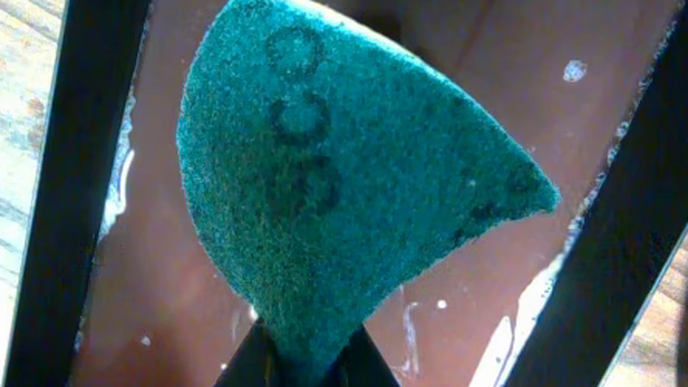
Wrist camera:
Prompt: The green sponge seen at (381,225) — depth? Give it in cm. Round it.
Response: 8 cm

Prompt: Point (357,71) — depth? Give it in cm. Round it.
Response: 7 cm

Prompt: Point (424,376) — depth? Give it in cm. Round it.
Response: 21 cm

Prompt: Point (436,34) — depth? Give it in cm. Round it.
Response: 17 cm

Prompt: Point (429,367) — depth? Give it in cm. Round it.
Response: 21 cm

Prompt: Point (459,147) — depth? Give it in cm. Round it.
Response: 8 cm

